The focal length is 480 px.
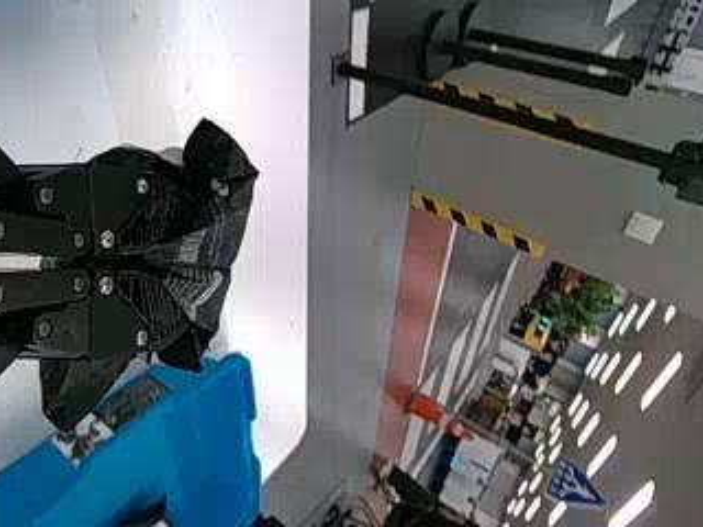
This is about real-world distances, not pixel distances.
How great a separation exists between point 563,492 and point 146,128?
16.073ft

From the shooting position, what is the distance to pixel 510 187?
241.1 cm

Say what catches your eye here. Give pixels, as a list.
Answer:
- crinkled black packet [214, 249]

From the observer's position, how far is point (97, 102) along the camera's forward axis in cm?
30.8

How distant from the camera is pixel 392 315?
11.405 ft

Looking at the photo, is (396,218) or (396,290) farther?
(396,290)

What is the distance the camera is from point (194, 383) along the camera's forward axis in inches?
16.17

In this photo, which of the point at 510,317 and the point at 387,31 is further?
the point at 510,317

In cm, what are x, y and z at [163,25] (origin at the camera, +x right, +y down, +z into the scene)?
(-12.9, -16.4, 32.2)

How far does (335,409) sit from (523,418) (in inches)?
301.54

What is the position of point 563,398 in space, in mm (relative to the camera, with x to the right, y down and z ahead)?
(4424, 2826, 9902)

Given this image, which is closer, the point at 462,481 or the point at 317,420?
the point at 317,420

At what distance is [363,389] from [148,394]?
3.384 m

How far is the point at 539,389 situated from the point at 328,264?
9.105m

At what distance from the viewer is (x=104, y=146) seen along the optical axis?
0.324m

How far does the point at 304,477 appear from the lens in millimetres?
3380

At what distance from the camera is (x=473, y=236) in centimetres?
437.0

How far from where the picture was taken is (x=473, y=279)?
5114 mm
